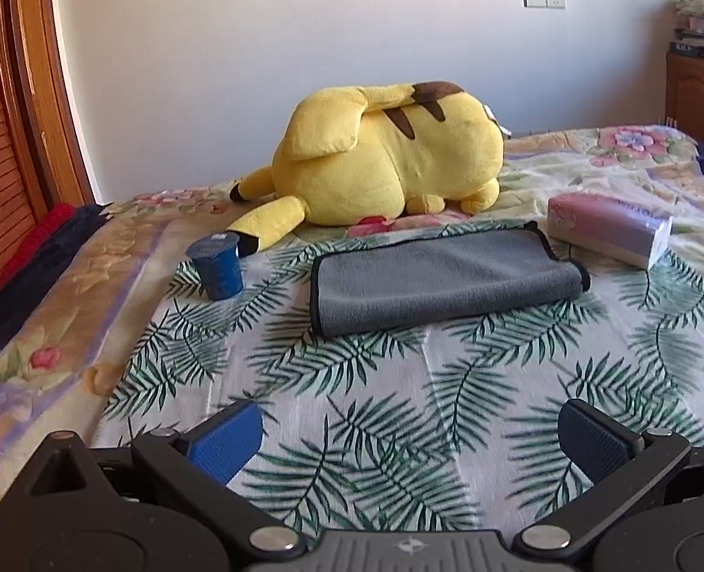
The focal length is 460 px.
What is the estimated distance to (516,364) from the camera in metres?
0.38

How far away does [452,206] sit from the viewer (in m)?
0.77

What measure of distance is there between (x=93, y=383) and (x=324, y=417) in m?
0.30

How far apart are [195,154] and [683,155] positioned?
167.1 centimetres

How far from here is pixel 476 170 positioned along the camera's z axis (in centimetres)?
71.2

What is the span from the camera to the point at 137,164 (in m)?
1.74

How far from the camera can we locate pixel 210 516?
67 millimetres

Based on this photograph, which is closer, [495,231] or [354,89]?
[495,231]

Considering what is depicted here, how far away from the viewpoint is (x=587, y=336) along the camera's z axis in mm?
396

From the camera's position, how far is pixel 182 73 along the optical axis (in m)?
1.56

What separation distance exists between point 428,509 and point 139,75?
1.84 metres

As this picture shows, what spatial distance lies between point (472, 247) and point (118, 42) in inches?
66.34

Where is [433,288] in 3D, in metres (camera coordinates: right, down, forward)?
(0.088, 0.003, 0.493)

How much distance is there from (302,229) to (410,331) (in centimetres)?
34.9

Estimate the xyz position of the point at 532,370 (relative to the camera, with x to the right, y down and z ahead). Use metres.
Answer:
(0.155, 0.073, 0.373)

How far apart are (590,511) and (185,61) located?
6.081ft

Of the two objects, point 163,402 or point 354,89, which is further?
point 354,89

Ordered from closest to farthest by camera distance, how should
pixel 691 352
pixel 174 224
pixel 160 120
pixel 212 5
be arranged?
pixel 691 352, pixel 174 224, pixel 212 5, pixel 160 120

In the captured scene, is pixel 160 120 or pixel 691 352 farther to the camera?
pixel 160 120

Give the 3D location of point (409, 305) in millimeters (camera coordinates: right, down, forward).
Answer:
(56, 19, 453)

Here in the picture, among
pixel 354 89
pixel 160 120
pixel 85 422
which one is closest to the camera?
pixel 85 422

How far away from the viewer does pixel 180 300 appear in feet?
1.86

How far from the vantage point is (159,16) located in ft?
4.69
